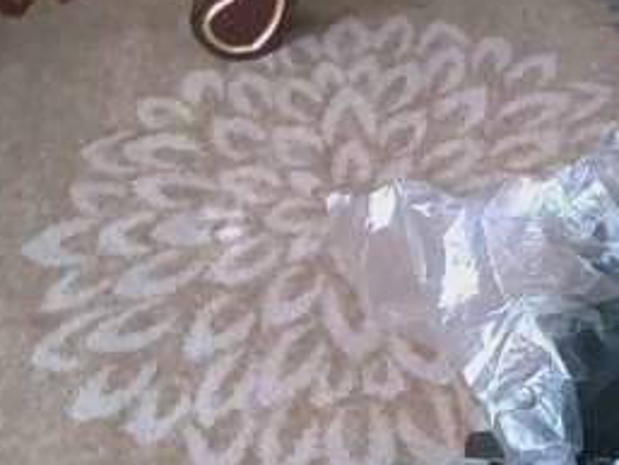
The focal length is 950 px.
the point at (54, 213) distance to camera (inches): 29.2
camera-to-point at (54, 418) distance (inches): 24.4
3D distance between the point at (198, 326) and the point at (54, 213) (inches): 6.5
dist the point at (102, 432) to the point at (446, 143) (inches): 12.6
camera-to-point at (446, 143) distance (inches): 28.6
